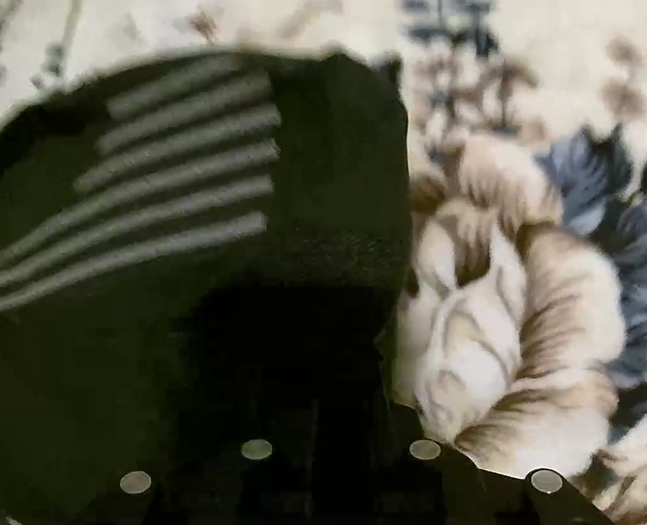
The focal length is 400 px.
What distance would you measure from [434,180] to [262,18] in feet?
0.489

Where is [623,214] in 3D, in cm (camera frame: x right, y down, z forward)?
(14.8, -2.5, 15.4)

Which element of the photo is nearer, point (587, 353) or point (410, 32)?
point (587, 353)

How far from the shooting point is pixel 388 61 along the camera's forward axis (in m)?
0.193

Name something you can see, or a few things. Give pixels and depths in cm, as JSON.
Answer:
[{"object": "sock", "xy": [188, 195], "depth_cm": 17.7}]

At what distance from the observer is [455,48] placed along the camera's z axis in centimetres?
18.6

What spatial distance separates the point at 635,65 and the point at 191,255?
0.264 metres

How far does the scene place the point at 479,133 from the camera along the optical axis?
175mm

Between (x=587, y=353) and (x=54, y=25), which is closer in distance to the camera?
(x=587, y=353)

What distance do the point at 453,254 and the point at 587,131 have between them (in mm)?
99

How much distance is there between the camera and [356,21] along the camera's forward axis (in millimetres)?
198

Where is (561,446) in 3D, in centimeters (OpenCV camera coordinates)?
(11.4, 8.8, 14.9)

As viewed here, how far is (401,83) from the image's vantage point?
0.625 ft

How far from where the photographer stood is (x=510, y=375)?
16.1 cm

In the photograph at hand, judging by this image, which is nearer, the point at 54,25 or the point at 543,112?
the point at 543,112

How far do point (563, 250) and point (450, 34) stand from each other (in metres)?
0.132

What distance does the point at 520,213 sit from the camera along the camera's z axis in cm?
16.6

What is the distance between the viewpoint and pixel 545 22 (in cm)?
17.2
